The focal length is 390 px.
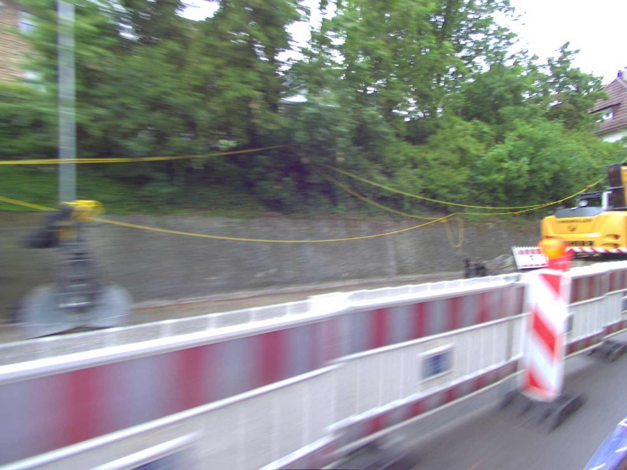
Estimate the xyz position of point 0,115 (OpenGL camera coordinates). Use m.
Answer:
(-6.66, 2.46, -8.38)

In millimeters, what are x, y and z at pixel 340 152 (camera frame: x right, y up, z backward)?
(776, 2259, -10955)

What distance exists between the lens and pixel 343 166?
12658 millimetres

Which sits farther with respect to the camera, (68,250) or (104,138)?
(104,138)

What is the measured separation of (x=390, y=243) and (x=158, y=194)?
794 centimetres

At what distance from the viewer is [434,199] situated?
1556 cm

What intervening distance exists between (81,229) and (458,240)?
13.1 m

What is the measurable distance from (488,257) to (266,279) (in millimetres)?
10329

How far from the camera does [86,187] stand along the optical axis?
8766 millimetres

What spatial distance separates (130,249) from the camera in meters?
8.94

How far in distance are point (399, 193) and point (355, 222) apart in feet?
7.94

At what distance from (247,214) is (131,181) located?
9.99ft

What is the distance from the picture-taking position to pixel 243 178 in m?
11.6

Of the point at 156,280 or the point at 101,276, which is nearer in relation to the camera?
the point at 101,276

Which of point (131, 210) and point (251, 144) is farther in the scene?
point (251, 144)

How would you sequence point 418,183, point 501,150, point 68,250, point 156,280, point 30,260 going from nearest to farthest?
point 68,250 → point 30,260 → point 156,280 → point 418,183 → point 501,150

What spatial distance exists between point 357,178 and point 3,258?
9815mm

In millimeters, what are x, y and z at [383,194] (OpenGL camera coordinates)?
(2635, 1457, -14562)

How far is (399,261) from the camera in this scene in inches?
546

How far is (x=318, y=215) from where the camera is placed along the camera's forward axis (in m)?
12.4

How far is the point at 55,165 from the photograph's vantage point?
8.65 metres

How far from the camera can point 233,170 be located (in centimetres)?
1109

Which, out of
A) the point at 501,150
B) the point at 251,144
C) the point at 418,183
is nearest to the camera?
the point at 251,144
